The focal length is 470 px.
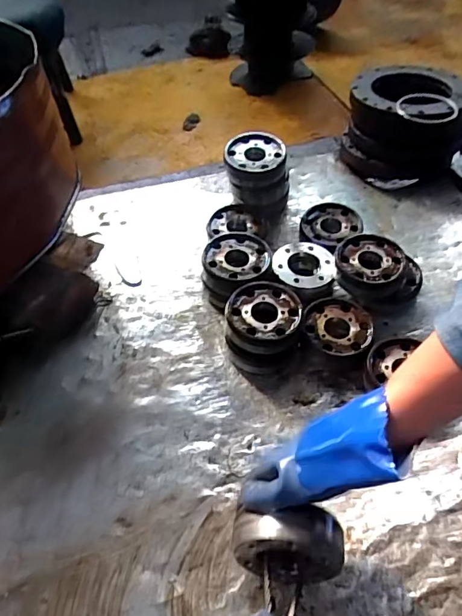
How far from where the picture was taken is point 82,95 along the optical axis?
1200 mm

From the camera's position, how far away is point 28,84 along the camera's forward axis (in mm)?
607

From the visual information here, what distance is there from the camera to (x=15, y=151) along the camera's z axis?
599 mm

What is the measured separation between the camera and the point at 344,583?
0.563 m

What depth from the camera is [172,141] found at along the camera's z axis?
3.487 ft

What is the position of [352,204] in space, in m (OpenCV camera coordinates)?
(0.240, -0.206, 0.934)

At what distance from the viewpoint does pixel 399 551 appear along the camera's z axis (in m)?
0.585

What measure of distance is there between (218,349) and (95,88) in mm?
792

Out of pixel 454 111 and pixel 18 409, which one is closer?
pixel 18 409

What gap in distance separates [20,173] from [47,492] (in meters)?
0.423

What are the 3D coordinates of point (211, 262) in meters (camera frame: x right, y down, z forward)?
(-0.033, -0.076, 0.783)

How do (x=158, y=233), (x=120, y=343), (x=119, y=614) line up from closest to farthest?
1. (x=119, y=614)
2. (x=120, y=343)
3. (x=158, y=233)

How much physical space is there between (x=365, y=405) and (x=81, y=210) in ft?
2.333

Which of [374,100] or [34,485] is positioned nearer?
[34,485]

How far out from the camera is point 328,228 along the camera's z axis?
2.884 feet

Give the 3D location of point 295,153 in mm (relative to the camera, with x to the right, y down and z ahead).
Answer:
(133, -317, 969)

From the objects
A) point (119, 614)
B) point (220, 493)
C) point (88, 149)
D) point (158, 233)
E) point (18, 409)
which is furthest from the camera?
point (88, 149)

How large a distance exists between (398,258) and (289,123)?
1.397 feet

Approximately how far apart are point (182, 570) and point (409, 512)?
0.299m

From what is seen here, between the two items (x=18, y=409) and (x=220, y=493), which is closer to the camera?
(x=220, y=493)

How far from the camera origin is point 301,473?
480mm

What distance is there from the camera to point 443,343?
414 mm

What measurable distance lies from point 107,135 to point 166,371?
1.949ft
